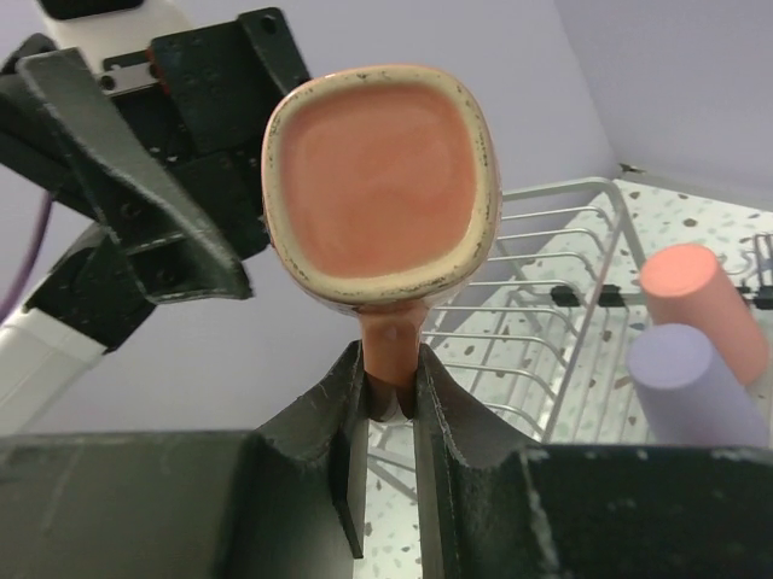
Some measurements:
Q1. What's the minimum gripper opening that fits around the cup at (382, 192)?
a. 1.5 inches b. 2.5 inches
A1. a. 1.5 inches

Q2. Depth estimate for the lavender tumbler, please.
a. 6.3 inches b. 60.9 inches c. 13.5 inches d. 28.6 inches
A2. c. 13.5 inches

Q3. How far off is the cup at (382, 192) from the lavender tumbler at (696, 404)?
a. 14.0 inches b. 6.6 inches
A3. a. 14.0 inches

